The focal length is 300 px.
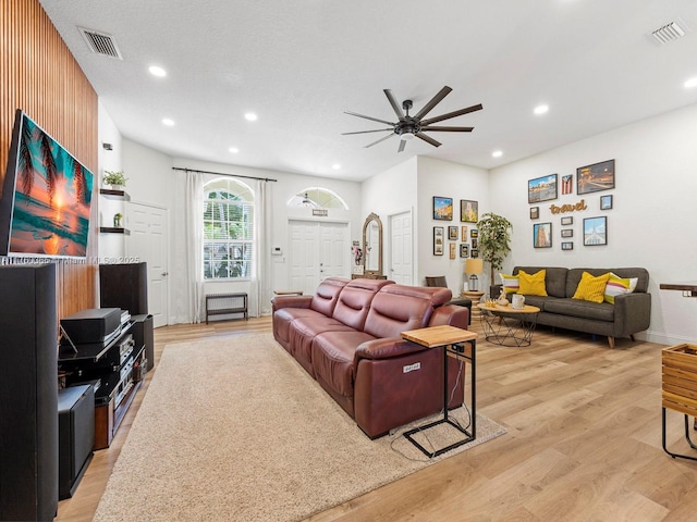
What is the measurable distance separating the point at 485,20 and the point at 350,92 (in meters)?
1.55

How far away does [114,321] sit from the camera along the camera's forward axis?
2271 mm

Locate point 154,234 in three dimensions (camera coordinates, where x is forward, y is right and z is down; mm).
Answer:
(5359, -3467, -476)

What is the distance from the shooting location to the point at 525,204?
594 cm

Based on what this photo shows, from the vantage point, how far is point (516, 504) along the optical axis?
58.4 inches

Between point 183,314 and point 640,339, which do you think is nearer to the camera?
point 640,339

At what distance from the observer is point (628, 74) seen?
321cm

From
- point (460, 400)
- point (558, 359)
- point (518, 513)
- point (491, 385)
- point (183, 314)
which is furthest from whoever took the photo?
point (183, 314)

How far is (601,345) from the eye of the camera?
413 cm

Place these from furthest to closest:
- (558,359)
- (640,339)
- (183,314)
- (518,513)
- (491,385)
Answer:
(183,314) > (640,339) > (558,359) > (491,385) > (518,513)

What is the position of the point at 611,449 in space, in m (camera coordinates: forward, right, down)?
(1.90, 1.66, 1.19)

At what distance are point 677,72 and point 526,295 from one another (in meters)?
3.35

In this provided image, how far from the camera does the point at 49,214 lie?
7.00 feet

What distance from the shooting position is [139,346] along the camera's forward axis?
3.00 m

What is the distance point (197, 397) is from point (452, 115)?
3.63 metres

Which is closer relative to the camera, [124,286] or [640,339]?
[124,286]

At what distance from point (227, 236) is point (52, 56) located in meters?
3.94

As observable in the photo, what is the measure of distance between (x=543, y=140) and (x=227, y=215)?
238 inches

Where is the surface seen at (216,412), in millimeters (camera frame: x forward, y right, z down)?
(2369, -1043, 1198)

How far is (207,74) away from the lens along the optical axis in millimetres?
3182

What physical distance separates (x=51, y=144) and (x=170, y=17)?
4.44ft

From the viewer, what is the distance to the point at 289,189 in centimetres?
674

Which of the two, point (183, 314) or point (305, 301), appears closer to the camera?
point (305, 301)
